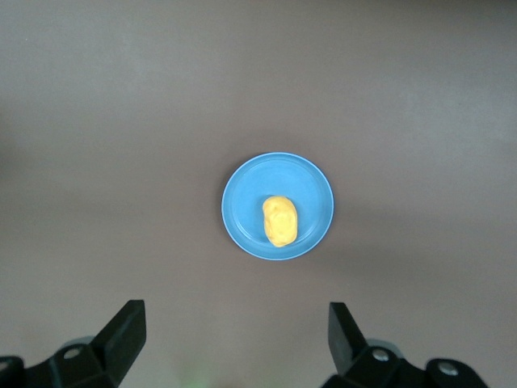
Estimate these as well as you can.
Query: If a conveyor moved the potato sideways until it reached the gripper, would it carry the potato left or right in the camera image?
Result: left
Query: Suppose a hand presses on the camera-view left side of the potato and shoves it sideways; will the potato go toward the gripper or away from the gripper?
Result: away from the gripper
